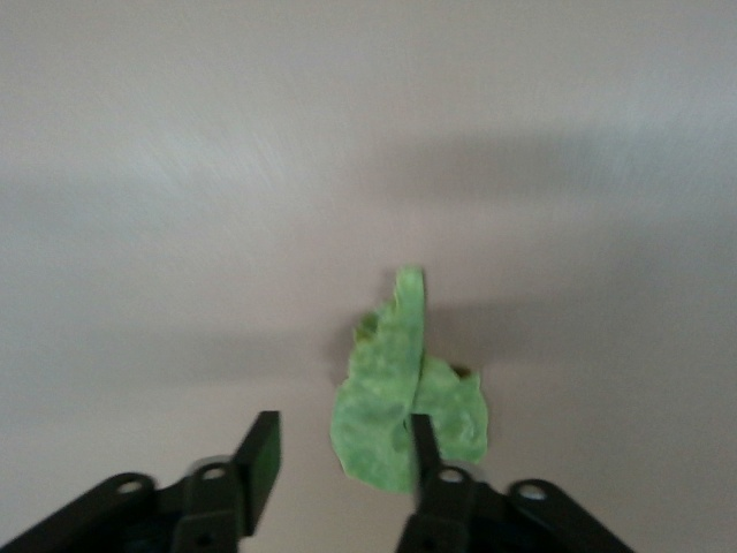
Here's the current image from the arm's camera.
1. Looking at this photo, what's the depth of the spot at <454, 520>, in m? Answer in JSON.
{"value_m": 0.092}
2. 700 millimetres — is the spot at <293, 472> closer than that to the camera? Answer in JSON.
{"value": true}
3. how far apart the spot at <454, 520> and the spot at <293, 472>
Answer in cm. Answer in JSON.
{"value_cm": 21.5}
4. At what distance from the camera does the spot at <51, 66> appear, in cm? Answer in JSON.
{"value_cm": 22.9}
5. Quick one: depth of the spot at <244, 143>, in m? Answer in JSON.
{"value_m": 0.235}
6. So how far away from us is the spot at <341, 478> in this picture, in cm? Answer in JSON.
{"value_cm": 28.3}
